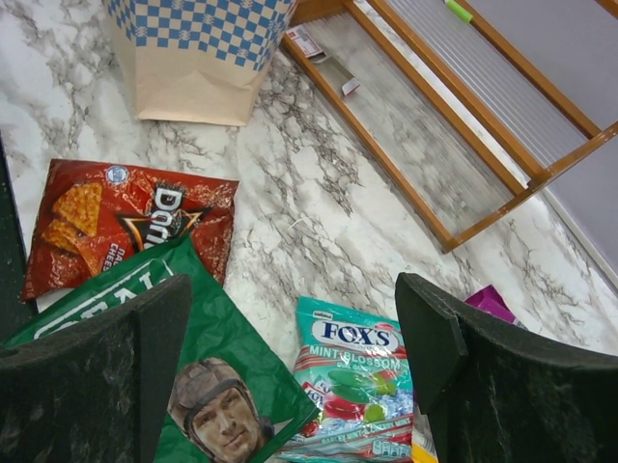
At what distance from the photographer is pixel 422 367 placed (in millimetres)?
117

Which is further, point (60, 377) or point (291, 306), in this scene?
point (291, 306)

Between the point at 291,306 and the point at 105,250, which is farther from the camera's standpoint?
the point at 291,306

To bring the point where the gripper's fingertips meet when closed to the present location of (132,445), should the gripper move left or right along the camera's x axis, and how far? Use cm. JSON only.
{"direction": "left", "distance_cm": 3.9}

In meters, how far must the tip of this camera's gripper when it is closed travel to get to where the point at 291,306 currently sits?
0.309

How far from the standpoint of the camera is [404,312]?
0.449 feet

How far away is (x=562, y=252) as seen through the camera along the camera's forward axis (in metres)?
0.572

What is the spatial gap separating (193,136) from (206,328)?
275 mm

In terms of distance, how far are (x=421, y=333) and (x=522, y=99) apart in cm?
47.0

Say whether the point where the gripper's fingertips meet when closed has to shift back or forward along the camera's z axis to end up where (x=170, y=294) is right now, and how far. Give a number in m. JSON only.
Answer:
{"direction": "back", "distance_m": 0.025}

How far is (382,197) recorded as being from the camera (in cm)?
54.8

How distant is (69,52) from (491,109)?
590mm

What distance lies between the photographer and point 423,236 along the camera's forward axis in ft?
1.744

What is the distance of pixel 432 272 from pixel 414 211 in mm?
93

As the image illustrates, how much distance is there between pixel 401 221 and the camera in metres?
0.536

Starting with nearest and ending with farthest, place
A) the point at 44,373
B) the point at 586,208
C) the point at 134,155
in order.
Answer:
the point at 44,373 < the point at 134,155 < the point at 586,208

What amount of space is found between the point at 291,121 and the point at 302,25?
9.12 inches

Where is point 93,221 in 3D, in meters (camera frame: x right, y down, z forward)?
(-0.233, -0.013, 0.405)

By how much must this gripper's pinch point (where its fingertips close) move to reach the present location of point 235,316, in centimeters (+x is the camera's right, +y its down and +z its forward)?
(-7.4, 7.1, 25.7)

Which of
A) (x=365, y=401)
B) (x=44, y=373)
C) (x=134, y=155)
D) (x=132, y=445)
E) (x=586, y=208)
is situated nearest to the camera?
(x=44, y=373)

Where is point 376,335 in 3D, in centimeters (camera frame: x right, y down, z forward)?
(7.3, 11.3, 42.3)

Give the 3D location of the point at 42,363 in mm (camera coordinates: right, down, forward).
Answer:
(-47, 23, 66)

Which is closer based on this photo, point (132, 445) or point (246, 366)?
point (132, 445)

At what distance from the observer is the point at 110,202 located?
42.5cm

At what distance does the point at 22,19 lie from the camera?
55.8cm

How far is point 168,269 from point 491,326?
365 millimetres

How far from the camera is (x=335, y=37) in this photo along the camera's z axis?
2.249ft
